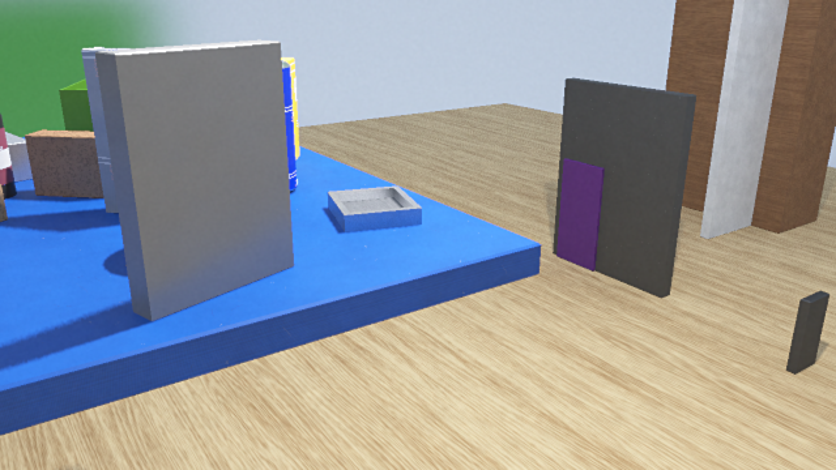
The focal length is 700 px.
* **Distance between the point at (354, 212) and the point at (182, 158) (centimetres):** 23.1 centimeters
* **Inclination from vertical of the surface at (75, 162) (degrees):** 0°
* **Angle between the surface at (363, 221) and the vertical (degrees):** 1°
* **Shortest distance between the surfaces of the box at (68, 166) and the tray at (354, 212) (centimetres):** 22.7 centimeters
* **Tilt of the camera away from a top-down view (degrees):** 70°
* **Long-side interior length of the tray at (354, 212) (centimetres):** 6.6 centimeters
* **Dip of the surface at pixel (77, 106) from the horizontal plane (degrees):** 90°
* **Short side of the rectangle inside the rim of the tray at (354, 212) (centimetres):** 6.0 centimeters
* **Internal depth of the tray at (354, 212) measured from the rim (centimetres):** 1.0 centimeters
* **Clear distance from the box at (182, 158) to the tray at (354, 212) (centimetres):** 8.3 centimeters
